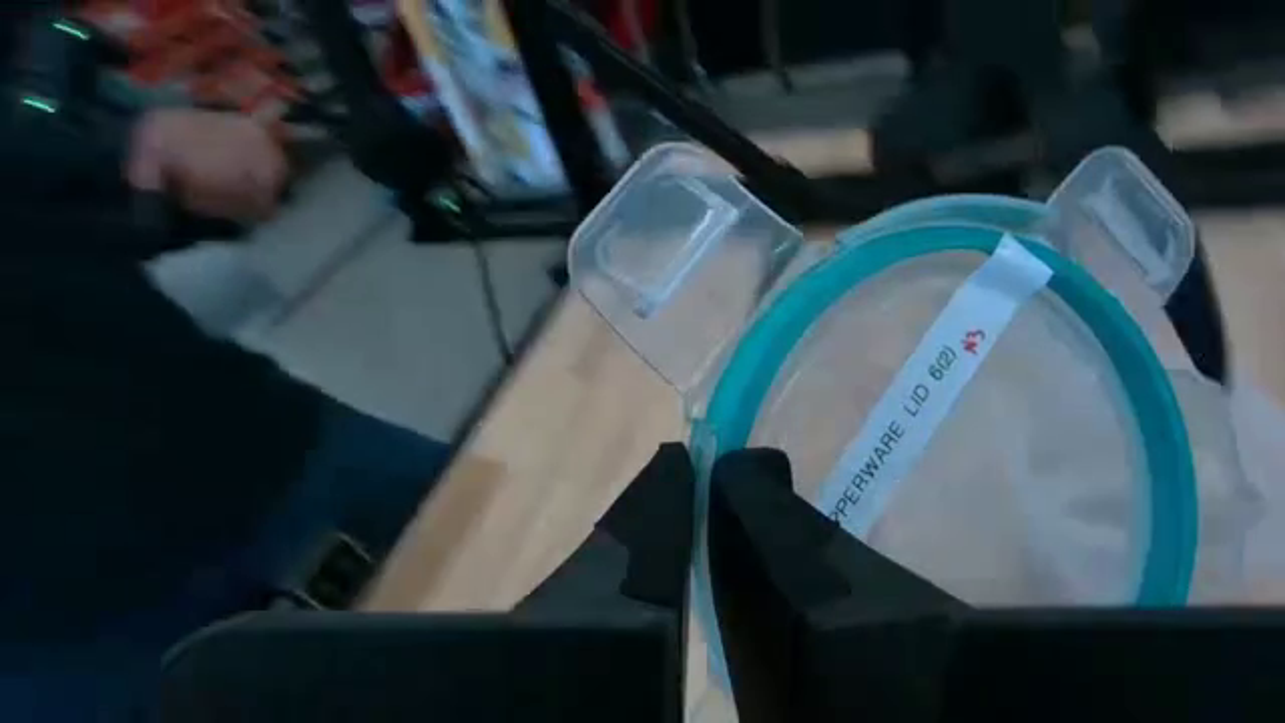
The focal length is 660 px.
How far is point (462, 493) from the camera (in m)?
0.482
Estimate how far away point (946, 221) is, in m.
0.117
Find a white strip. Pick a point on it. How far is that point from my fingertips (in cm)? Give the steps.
Where the fingertips would meet: pixel (702, 474), depth ≈ 10.9 cm
White strip: pixel (880, 454), depth ≈ 11.5 cm
Forward = object depth - fingertip depth = 11.5 - 10.9 = 0.6 cm
Right of the fingertips ≈ 3.2 cm
Down from the fingertips ≈ -0.2 cm
Total distance = sqrt(forward^2 + right^2 + down^2) = sqrt(0.6^2 + 3.2^2 + (-0.2)^2) = 3.3 cm
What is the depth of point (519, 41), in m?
0.557
